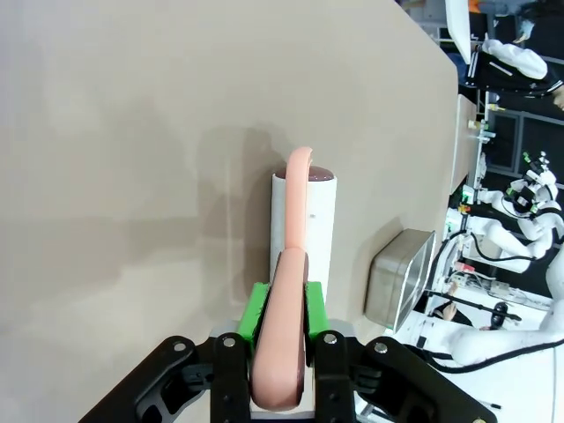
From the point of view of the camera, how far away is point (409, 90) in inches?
17.45

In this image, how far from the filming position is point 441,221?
913mm

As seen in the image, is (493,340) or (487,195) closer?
(493,340)

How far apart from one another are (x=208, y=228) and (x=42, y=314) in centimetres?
11.1

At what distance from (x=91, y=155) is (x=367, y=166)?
0.990ft

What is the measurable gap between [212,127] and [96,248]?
95mm

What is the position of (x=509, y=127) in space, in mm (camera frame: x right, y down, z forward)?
(3345, -1304, 3703)

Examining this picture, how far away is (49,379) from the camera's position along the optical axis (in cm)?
12.2

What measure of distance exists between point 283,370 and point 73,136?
0.129 metres

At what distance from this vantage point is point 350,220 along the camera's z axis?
13.94 inches

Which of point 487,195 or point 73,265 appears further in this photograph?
point 487,195

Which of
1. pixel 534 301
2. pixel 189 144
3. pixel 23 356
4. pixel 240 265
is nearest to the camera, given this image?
pixel 23 356

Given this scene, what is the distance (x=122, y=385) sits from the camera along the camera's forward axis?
0.080m

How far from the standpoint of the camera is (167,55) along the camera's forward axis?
0.478ft

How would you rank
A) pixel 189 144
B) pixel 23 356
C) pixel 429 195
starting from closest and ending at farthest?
pixel 23 356 < pixel 189 144 < pixel 429 195

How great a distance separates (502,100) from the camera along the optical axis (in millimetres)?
3665

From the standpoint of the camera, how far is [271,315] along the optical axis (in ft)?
0.403

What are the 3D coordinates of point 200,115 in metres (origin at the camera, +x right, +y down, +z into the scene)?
(-0.046, -0.058, 0.172)

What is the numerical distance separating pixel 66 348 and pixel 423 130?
1.986 feet

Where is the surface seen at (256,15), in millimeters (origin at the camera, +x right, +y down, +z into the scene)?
(-16, -134, 184)

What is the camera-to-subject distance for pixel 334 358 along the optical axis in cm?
9.5

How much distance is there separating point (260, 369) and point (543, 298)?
5.622 meters

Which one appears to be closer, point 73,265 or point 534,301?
point 73,265
